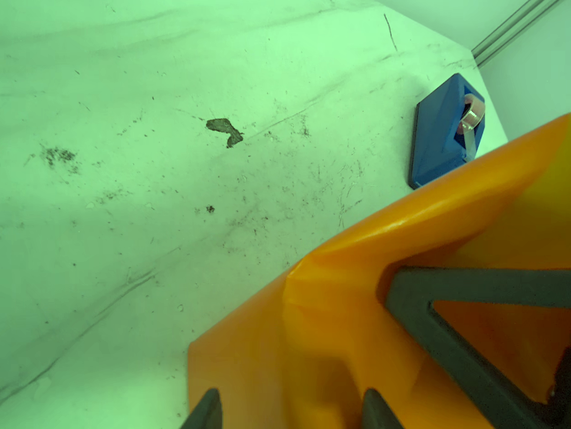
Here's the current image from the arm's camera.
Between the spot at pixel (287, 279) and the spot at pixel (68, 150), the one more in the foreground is the spot at pixel (287, 279).
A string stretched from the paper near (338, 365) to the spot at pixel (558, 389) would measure 7.2 cm.
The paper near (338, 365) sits 9.7 cm from the camera.
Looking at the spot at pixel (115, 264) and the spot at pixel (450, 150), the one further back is the spot at pixel (450, 150).
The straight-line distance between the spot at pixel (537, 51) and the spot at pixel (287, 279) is 76.9 cm.
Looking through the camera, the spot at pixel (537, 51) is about 60.3 cm away.
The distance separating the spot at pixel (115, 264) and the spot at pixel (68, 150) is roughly 7.7 cm.
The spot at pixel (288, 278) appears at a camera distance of 10.4 cm.
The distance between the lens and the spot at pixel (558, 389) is 9.4 cm.
